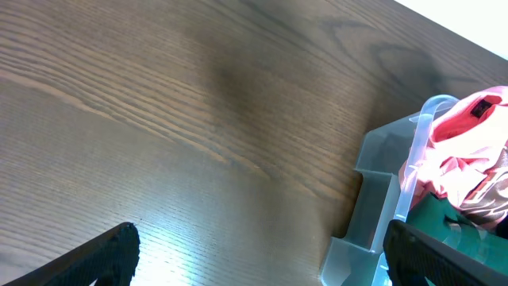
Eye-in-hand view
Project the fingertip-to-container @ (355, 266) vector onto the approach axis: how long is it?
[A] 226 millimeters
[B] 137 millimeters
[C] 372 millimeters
[B]

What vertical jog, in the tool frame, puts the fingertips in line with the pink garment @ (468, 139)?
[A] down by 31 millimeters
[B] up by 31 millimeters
[A]

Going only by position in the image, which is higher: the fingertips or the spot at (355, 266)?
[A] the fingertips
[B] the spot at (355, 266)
[A]

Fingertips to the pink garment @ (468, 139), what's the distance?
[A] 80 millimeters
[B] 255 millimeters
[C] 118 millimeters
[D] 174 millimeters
[B]

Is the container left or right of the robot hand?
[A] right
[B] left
[A]

